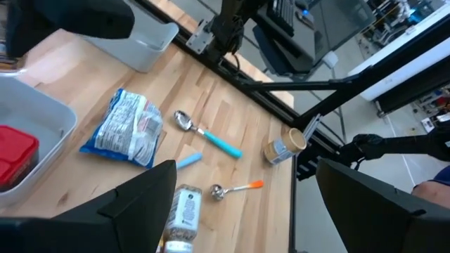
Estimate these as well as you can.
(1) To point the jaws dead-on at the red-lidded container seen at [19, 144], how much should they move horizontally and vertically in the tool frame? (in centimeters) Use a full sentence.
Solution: The sideways and vertical offset from the gripper's axis to the red-lidded container seen at [19, 144] is 25.2 centimeters to the left and 5.1 centimeters down.
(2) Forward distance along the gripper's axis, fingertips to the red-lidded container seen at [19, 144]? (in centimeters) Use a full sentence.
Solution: Along where the gripper points, the separation between its tips and the red-lidded container seen at [19, 144] is 14.3 centimeters.
